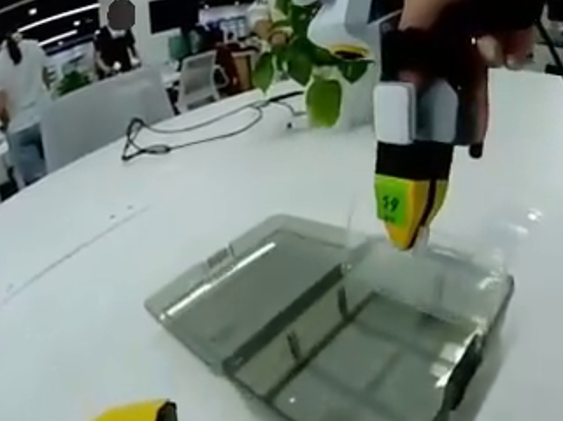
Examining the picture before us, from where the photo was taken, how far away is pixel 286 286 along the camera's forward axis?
27.6 cm

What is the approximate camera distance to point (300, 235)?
1.110ft

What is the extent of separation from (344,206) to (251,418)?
0.900 ft

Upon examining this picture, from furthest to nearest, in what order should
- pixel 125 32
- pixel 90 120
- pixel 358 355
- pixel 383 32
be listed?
1. pixel 125 32
2. pixel 90 120
3. pixel 358 355
4. pixel 383 32

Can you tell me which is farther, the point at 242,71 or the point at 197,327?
the point at 242,71

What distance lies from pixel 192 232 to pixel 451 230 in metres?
0.294

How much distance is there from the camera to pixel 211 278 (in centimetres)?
30.9

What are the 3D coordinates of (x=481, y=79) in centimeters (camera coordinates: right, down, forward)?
(10.7, -7.7, 17.7)

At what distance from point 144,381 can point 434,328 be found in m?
0.222

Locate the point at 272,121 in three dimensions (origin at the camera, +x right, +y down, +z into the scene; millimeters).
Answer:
(-26, -202, 840)

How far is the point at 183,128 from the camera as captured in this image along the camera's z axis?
942 mm

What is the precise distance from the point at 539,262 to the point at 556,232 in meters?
0.065

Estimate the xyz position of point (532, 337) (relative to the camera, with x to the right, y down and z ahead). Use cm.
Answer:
(17.3, 9.0, 20.6)

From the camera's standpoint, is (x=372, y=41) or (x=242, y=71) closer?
(x=372, y=41)

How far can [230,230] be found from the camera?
424 millimetres

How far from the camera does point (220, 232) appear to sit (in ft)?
1.394

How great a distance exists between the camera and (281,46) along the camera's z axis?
667 millimetres

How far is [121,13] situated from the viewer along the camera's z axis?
3.336 meters

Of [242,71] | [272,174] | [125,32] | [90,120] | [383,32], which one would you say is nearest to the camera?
[383,32]

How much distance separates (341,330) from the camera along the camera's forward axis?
25.7 cm

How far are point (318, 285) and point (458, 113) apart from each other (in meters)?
0.143

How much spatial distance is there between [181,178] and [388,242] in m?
0.431

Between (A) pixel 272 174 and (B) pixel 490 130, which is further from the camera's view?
(B) pixel 490 130
